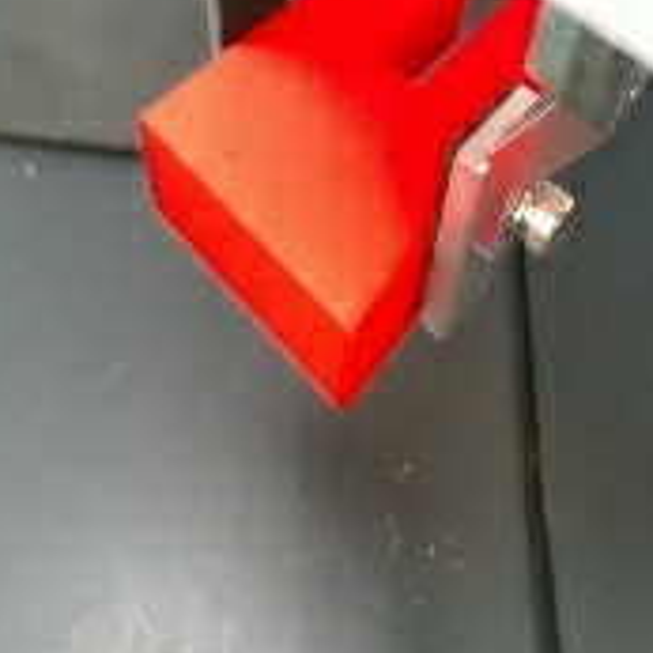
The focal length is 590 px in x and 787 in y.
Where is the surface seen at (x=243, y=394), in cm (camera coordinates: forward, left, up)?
(24.6, 3.5, -2.1)

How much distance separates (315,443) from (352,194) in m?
0.121

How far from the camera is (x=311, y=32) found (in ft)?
0.519

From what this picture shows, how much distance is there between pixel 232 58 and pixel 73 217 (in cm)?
16.4

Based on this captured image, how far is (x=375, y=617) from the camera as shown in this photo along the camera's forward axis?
0.212m

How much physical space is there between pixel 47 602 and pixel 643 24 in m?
0.222

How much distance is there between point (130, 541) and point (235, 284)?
0.115 metres

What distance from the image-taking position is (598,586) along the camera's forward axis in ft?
0.650

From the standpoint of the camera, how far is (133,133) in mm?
288

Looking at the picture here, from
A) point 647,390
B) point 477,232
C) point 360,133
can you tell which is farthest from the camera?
point 647,390

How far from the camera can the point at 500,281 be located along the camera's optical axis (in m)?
0.272

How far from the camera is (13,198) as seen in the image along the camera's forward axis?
0.284m

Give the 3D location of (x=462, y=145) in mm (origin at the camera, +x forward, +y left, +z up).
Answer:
(113, -26, 26)

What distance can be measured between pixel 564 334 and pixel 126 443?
0.178 meters

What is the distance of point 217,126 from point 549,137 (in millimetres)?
74

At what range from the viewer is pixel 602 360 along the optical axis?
0.224 m

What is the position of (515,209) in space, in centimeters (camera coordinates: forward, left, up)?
(11.5, -3.6, 1.7)

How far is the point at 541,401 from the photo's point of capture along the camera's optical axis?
0.236 m

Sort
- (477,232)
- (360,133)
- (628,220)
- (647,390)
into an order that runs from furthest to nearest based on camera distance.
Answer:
(628,220) > (647,390) > (360,133) > (477,232)

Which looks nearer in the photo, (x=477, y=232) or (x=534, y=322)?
(x=477, y=232)

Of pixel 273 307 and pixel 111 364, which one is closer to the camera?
pixel 273 307

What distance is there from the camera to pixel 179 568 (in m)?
0.217

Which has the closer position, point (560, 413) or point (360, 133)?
point (360, 133)
